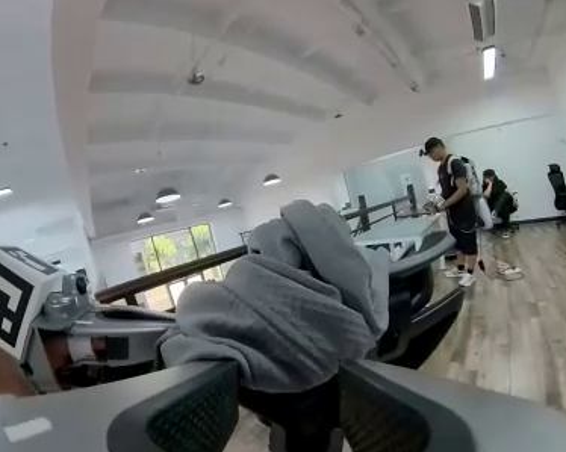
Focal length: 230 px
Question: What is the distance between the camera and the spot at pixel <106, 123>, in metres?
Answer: 3.526 metres

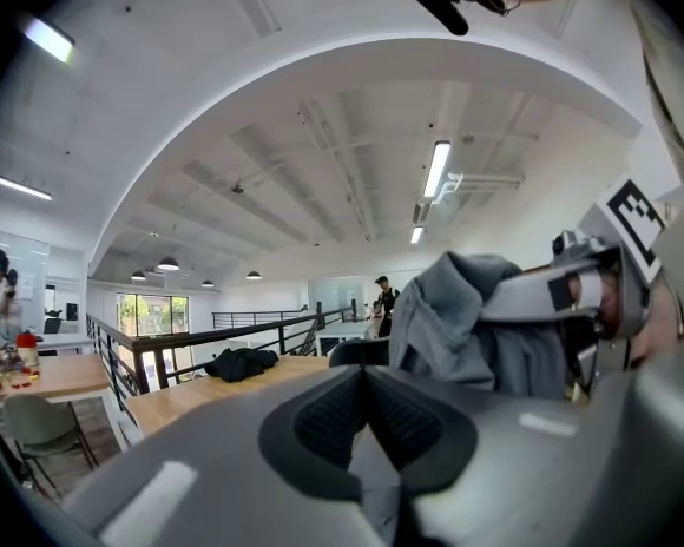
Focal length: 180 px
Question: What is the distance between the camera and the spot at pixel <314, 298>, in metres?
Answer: 6.749 metres

